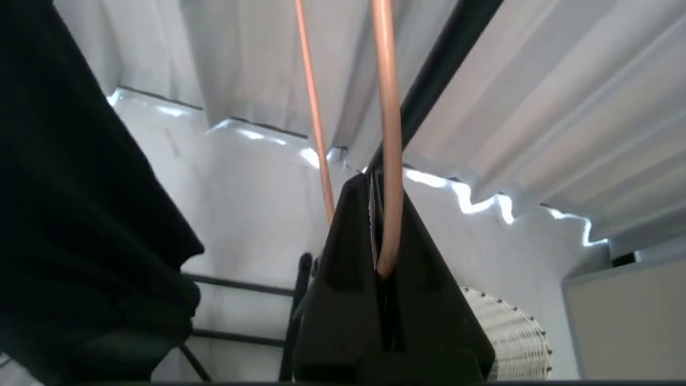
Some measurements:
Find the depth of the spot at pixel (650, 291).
approximately 104.9 cm
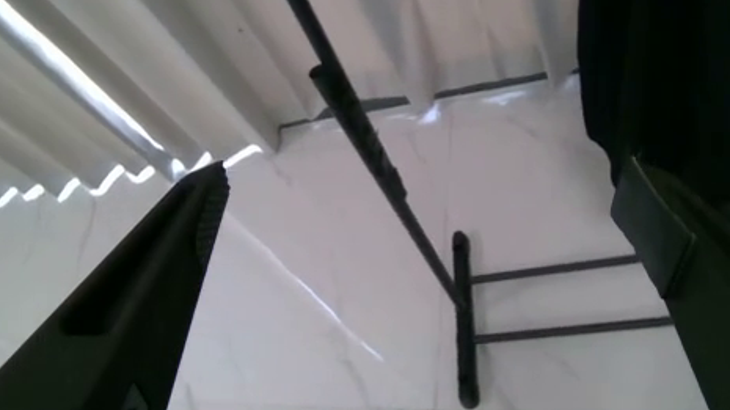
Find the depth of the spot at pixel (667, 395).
approximately 93.9 cm
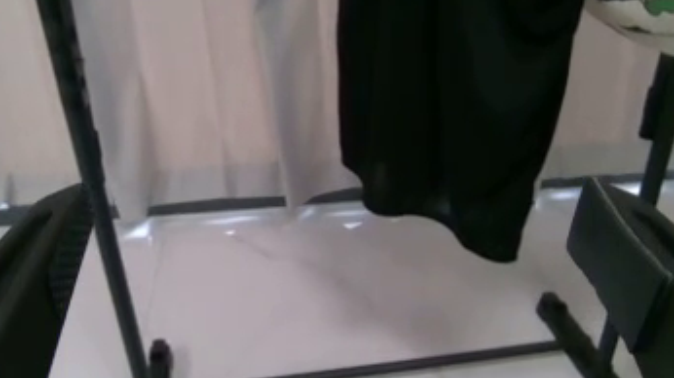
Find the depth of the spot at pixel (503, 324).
approximately 118.7 cm
